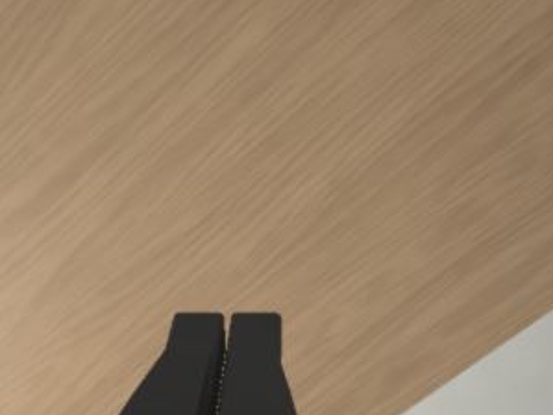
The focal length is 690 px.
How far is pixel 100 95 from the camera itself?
411mm

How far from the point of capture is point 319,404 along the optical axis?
0.52m

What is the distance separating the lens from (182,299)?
479 millimetres

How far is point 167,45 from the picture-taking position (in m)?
0.40

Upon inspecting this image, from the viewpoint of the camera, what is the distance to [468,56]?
39.6cm

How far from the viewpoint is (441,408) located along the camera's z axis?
1607 mm

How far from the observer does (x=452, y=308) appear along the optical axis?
0.48 metres

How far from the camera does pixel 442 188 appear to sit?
0.44m

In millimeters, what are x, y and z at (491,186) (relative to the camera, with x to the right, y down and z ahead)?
(137, -14, 436)

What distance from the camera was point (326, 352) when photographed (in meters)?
0.50
